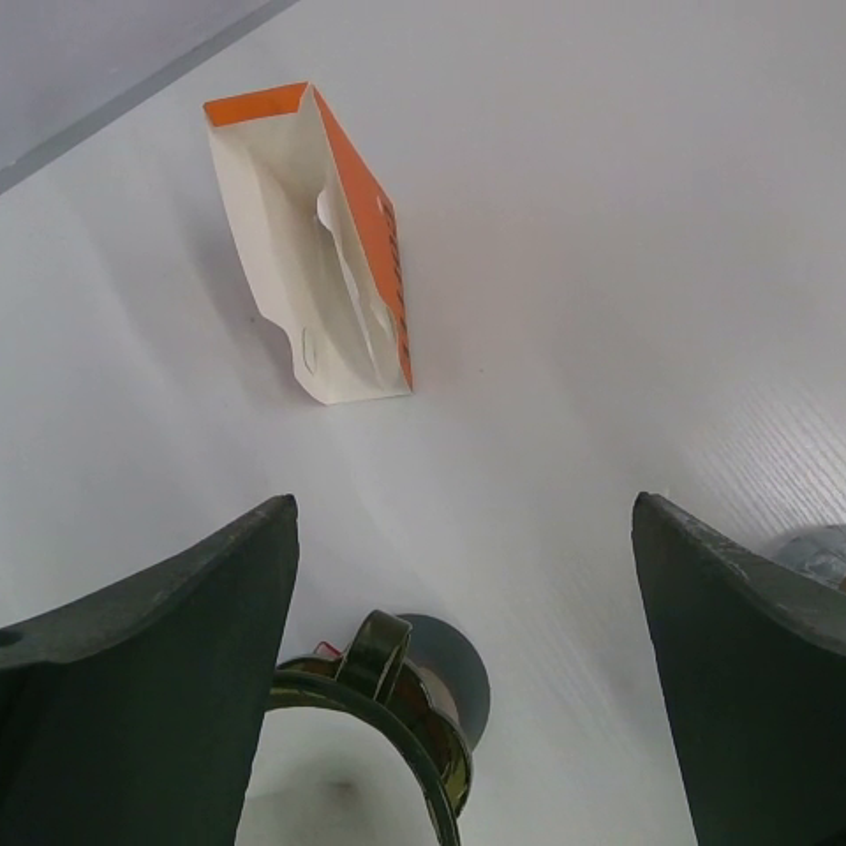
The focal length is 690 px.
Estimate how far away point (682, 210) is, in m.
0.420
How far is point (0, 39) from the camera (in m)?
0.412
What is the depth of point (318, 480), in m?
0.418
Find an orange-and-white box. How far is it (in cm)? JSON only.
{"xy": [309, 242], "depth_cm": 40.5}
